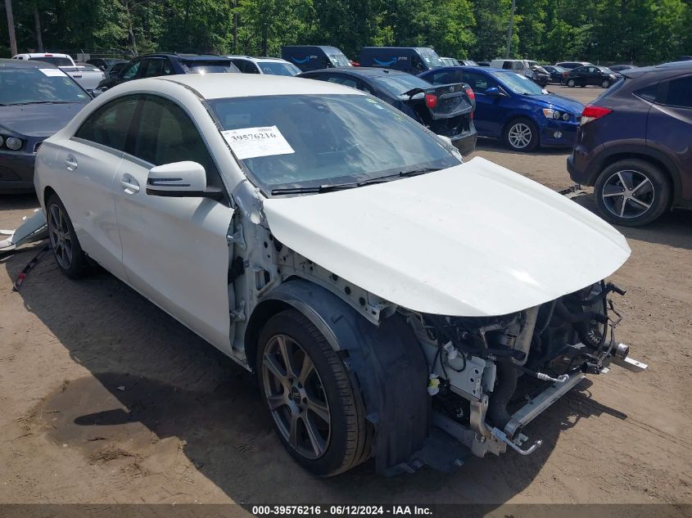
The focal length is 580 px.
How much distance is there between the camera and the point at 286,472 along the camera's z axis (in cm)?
287

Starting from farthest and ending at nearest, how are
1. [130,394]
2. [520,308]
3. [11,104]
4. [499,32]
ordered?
1. [499,32]
2. [11,104]
3. [130,394]
4. [520,308]

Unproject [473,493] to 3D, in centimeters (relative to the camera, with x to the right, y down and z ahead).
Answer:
(60, 110, 273)

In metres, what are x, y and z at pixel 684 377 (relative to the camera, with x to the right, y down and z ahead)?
(2.16, 0.76, 3.71)

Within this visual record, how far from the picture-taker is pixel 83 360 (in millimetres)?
3891

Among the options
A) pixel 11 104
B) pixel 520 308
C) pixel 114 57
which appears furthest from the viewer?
pixel 114 57

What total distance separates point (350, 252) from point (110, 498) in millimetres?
1626

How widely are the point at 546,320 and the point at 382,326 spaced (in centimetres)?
80

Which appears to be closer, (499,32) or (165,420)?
(165,420)

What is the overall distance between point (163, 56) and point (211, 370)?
10179mm

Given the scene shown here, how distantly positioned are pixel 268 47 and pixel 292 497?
1267 inches

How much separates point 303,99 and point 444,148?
40.5 inches

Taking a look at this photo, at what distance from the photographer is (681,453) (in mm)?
3027

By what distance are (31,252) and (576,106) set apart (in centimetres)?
1021

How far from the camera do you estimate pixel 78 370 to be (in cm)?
377

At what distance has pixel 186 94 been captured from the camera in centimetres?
344

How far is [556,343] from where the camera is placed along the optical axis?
2.88m

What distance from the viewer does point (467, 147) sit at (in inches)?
360

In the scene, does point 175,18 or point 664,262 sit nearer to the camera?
point 664,262

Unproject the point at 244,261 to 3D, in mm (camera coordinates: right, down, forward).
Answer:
(-514, 12, 2939)

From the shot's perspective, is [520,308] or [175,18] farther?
[175,18]

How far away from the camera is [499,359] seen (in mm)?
2426

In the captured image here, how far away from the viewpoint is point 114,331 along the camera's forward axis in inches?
168
